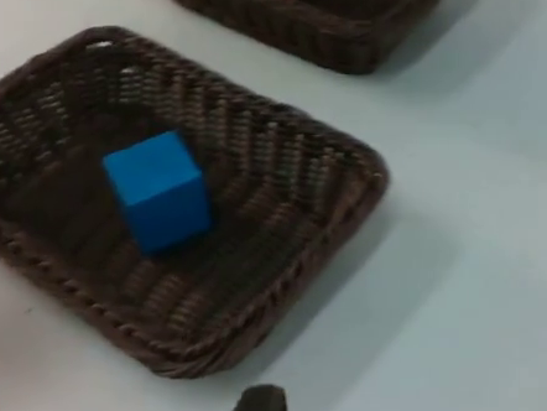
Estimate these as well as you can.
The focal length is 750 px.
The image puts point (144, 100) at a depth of 590 mm.
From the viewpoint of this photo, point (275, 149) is 514 mm away.
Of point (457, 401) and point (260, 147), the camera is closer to point (457, 401).
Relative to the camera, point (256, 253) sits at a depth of 491 mm.
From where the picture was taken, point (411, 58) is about 637 mm away.
